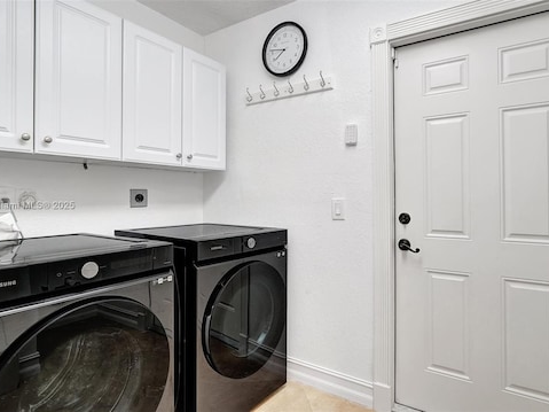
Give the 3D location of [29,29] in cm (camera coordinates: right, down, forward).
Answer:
(-99, -72, 149)

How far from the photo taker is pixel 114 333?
1.34 m

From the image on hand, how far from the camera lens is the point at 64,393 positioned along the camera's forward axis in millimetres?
1228

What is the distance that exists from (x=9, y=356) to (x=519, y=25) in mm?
2311

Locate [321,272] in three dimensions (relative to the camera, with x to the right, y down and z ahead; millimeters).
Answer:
(284, 397, 2079)

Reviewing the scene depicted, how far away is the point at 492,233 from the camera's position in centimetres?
160

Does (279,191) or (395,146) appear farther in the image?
(279,191)

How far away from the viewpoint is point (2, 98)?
1.43 meters

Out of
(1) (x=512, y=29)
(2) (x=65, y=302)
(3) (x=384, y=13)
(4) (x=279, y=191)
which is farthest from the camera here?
(4) (x=279, y=191)

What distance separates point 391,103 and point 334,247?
33.6 inches

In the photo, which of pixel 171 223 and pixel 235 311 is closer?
pixel 235 311

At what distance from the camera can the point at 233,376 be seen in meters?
1.79

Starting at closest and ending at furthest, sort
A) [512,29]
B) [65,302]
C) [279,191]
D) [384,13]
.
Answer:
[65,302] < [512,29] < [384,13] < [279,191]

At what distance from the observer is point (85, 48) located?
166cm

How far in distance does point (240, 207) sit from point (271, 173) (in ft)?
1.11

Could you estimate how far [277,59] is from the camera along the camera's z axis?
2.22m

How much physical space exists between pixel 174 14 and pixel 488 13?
6.07ft

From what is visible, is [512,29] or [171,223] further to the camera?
[171,223]

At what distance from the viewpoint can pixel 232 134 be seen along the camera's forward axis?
8.14 ft

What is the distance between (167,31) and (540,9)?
2.11m

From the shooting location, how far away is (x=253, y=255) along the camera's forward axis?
1.92 m

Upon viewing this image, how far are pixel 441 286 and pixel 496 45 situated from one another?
1.19 metres

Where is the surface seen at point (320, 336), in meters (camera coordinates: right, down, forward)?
(0.28, 0.78, 2.09)
